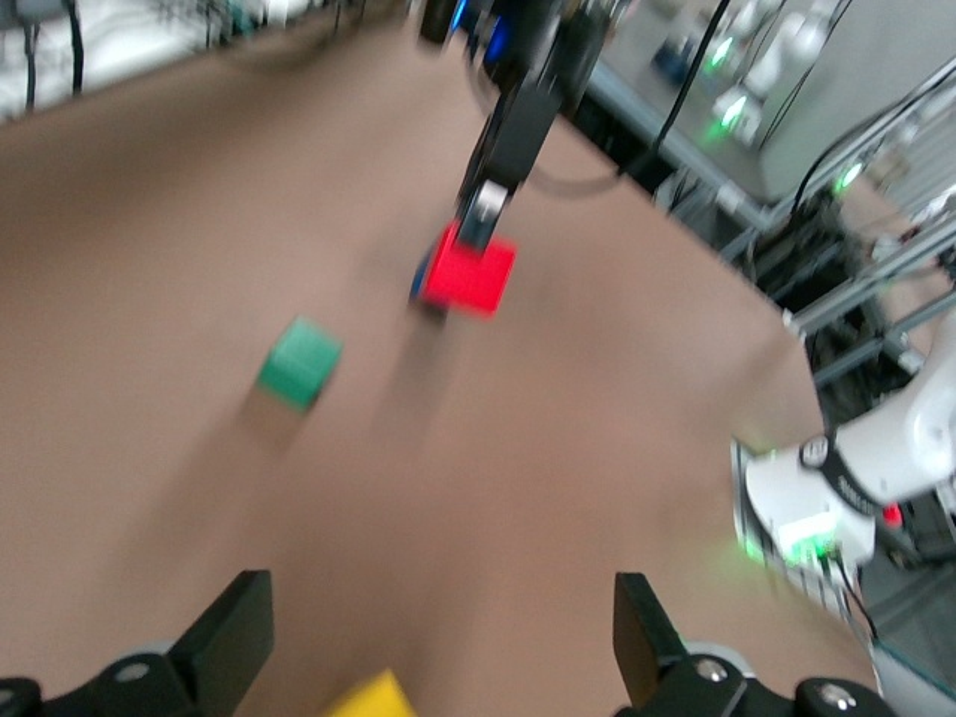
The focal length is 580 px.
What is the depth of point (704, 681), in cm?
10.1
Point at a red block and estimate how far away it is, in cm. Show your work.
Position in the image: (466, 277)
Opposite edges: (434, 258), (505, 285)
Span in the image = √((505 − 434)² + (285 − 258)²) = 76 px
Real span ≈ 6.8 cm
Distance from the camera = focal length × real span ÷ span in the image = 580 × 6.8 ÷ 76 = 51.9 cm
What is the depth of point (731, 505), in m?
0.825
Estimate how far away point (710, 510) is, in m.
0.792
